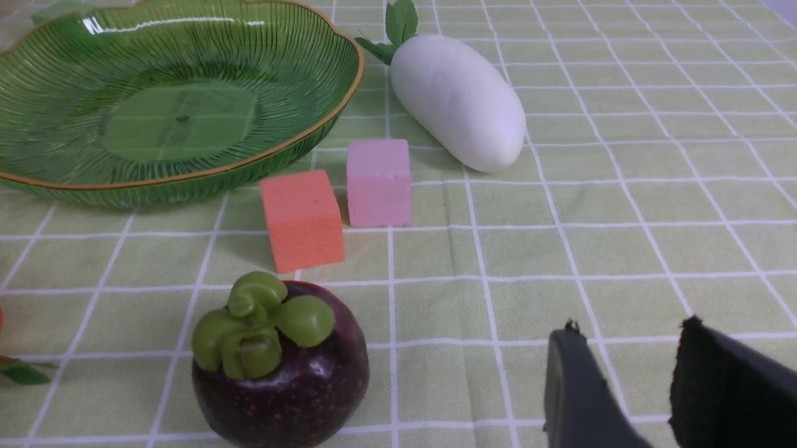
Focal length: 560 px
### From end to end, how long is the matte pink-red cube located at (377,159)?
approximately 4.7cm

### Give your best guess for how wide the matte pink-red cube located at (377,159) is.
approximately 3.3cm

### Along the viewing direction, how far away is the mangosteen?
approximately 19.0cm

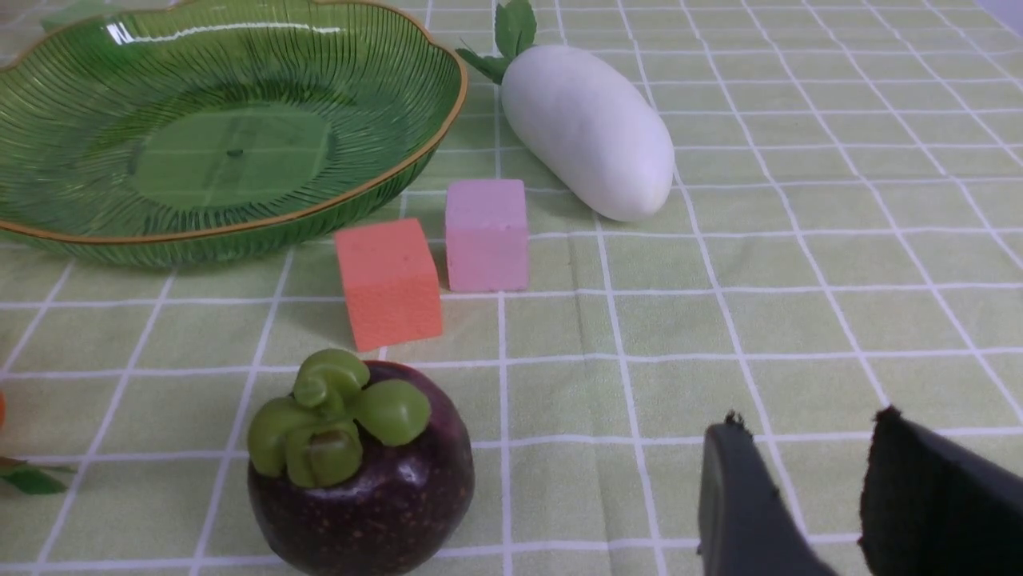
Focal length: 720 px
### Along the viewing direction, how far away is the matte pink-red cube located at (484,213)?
approximately 29.8cm

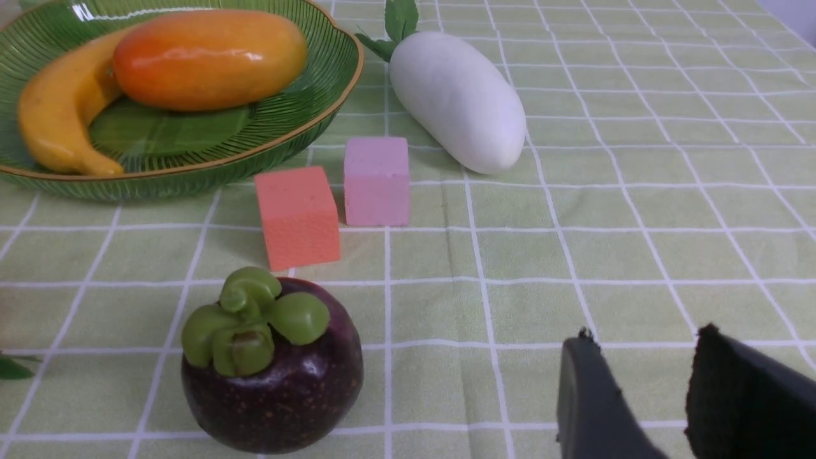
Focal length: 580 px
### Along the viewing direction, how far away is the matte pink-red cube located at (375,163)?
approximately 29.7cm

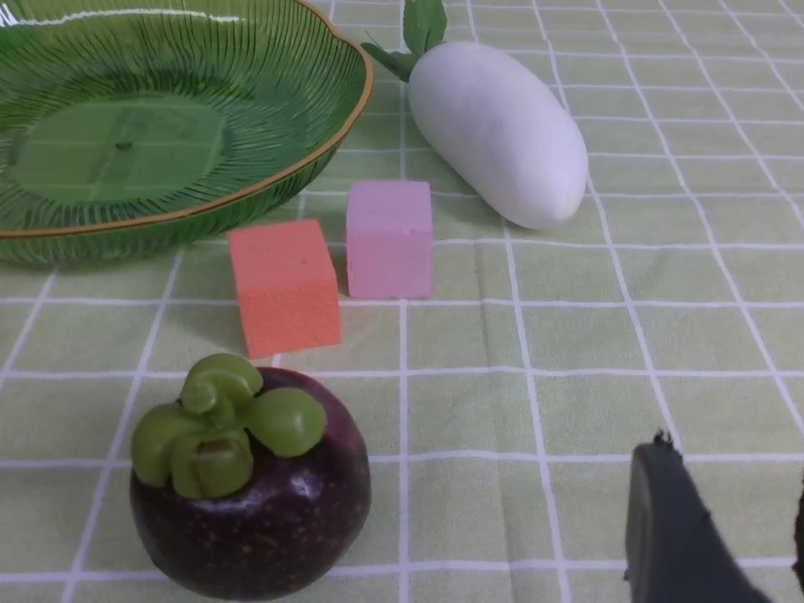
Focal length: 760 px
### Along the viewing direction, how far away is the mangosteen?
approximately 18.8cm

